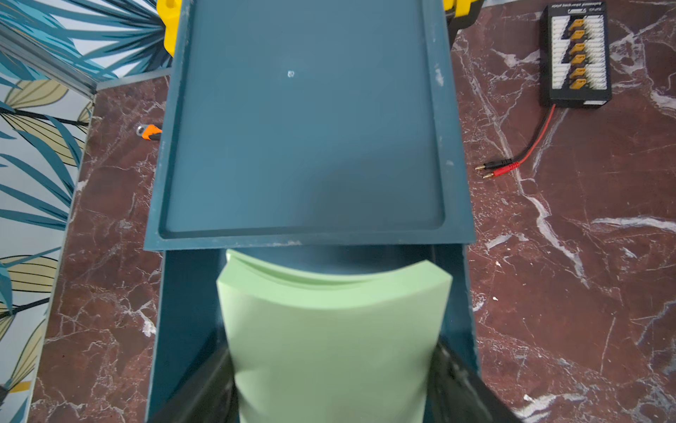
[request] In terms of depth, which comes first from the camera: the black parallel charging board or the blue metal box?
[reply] The blue metal box is closer to the camera.
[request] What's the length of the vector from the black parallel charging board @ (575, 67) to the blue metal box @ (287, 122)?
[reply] About 16 in, straight-line.
